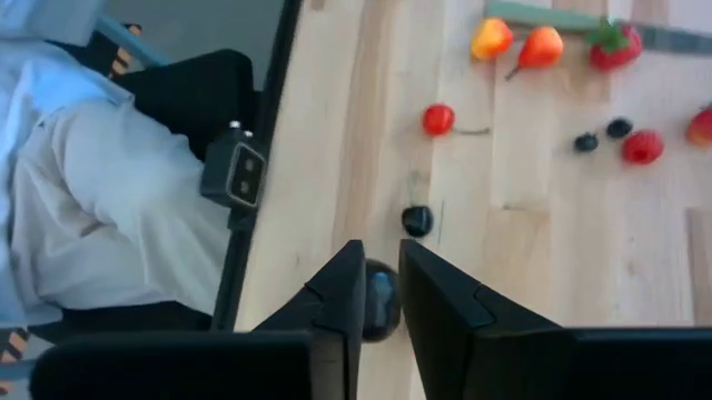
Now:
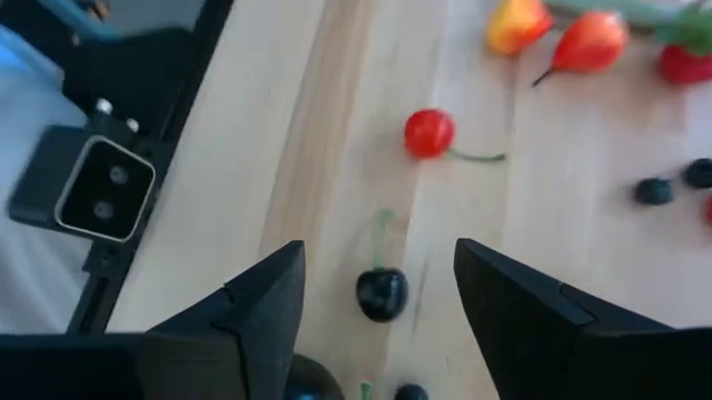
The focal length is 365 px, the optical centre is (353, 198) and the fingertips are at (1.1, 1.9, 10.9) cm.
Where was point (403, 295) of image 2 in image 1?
[431, 220]
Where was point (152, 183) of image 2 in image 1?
[263, 170]
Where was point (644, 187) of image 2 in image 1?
[579, 140]
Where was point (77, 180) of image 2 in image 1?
[236, 169]
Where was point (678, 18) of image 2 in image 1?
[596, 27]
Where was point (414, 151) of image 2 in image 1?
[429, 132]
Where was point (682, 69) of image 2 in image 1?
[602, 61]
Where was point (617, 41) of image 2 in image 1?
[557, 48]
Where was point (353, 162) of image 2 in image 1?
[390, 144]
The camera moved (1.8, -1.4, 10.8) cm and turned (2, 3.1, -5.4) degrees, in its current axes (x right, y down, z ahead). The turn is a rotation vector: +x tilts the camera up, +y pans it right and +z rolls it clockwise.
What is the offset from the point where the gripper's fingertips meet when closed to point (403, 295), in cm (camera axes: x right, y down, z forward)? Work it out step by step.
Match in image 1: (431, 220)
Lens distortion: small
Corrected for the turn = (431, 220) rotated by (-2, -3.1, 5.4) degrees = (408, 239)
Disparity in y = 239 - 295 = -56 px
Pixels from centre = 239 - 198 = 41 px
Depth = (focal length * move down - pixels from centre * move ahead) / disparity = (365 * (-1.4) - 41 * 10.8) / (-56) = (-511 - 442.8) / (-56) = -953.8 / (-56) = 17.0 cm
Right of the camera = (x - centre x) * depth / focal length = (403 - 353) * 17.0 / 365 = 2.3 cm
Down from the camera = (y - centre y) * depth / focal length = (295 - 198) * 17.0 / 365 = 4.5 cm
From the fingertips = (right, down, depth) - fingertips = (2.3, 4.5, 17.0) - (1.1, 1.9, 10.9) = (1.2, 2.6, 6.1) cm
Would the fingertips close on that exact spot? no
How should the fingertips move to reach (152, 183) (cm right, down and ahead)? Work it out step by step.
Match in image 1: (263, 170)
Lens distortion: small
Corrected for the turn = (263, 170) rotated by (-2, -3.1, 5.4) degrees = (245, 173)
Disparity in x = 245 - 152 = 93 px
Pixels from centre = 245 - 353 = -108 px
Depth = (focal length * move right - pixels from centre * move ahead) / disparity = (365 * 1.8 - (-108) * 10.8) / 93 = (657 - (-1166.4)) / 93 = 1823.4 / 93 = 19.6 cm
Right of the camera = (x - centre x) * depth / focal length = (152 - 353) * 19.6 / 365 = -10.8 cm
Down from the camera = (y - centre y) * depth / focal length = (183 - 198) * 19.6 / 365 = -0.8 cm
From the fingertips = (right, down, depth) - fingertips = (-10.8, -0.8, 19.6) - (1.1, 1.9, 10.9) = (-11.9, -2.7, 8.7) cm
Would the fingertips close on that exact spot? no
